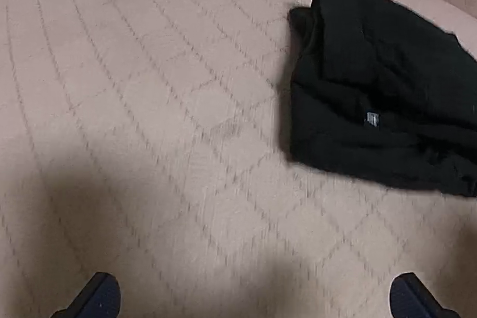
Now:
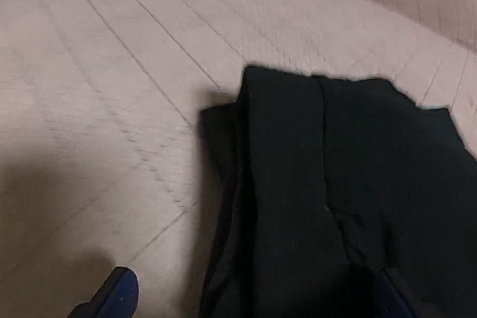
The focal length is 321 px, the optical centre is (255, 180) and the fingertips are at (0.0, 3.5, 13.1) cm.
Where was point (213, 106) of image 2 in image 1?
[297, 7]
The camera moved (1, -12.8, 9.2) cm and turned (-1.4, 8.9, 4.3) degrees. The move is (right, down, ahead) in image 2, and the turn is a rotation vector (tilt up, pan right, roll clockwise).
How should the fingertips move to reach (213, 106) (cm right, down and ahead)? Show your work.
Match in image 1: (297, 7)
Lens distortion: too large to triangulate
Depth by eye ~ 18.1 cm
Right of the camera = (x - centre x) * depth / focal length = (213 - 255) * 18.1 / 321 = -2.4 cm
Down from the camera = (y - centre y) * depth / focal length = (106 - 180) * 18.1 / 321 = -4.2 cm
Offset = (right, down, depth) - fingertips = (-2.4, -4.2, 18.1) - (0.0, 3.5, 13.1) = (-2.4, -7.7, 5.0) cm
Is that point where the fingertips would close? no
